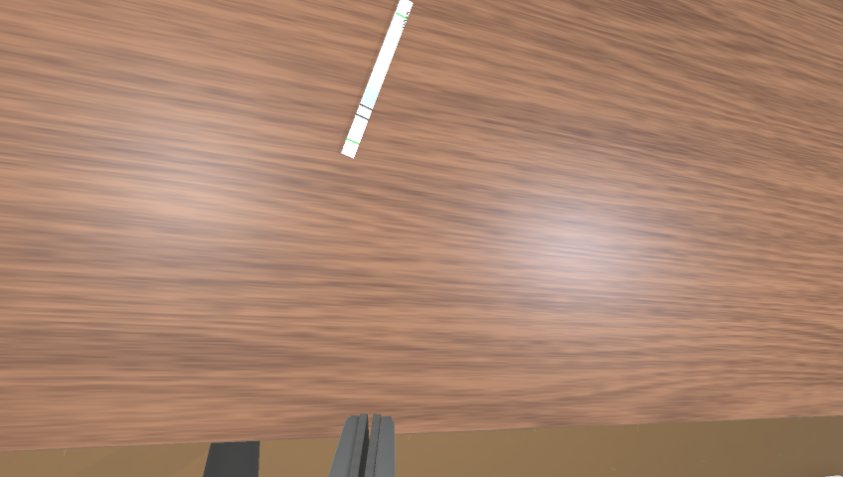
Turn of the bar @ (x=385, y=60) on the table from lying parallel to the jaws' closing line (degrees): 69
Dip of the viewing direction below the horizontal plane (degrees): 71
